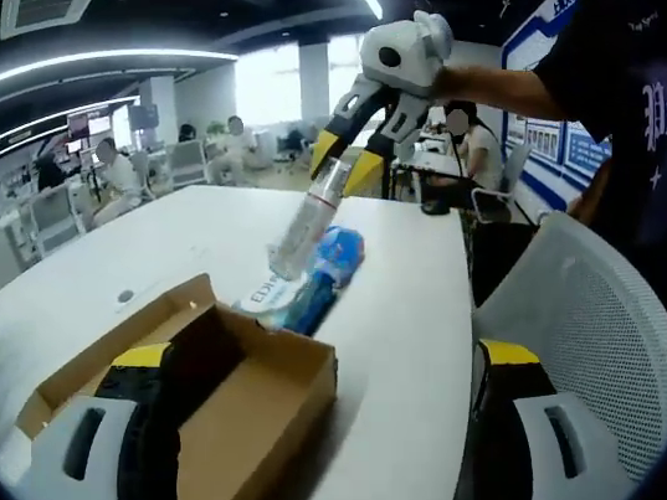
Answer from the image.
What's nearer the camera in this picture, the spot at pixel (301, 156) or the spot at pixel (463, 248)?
spot at pixel (463, 248)
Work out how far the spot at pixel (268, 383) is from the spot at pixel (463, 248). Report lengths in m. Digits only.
0.49
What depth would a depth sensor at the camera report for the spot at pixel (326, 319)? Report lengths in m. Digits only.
0.38
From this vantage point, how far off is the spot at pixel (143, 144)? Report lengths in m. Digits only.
2.79
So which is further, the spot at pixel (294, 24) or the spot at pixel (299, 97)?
spot at pixel (299, 97)
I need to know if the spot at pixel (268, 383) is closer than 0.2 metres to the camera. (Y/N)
N
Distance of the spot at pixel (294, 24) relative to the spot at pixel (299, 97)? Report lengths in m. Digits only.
1.56
